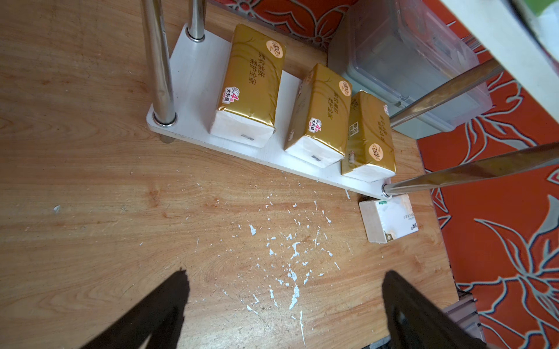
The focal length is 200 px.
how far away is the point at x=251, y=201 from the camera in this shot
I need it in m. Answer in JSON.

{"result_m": 0.369}

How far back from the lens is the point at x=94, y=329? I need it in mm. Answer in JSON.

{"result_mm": 237}

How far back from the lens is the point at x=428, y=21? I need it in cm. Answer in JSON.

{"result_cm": 47.2}

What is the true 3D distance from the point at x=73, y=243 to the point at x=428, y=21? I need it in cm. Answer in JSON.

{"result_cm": 78.1}

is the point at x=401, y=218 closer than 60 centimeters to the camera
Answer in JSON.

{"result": true}

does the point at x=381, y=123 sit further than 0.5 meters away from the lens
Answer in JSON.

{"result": false}

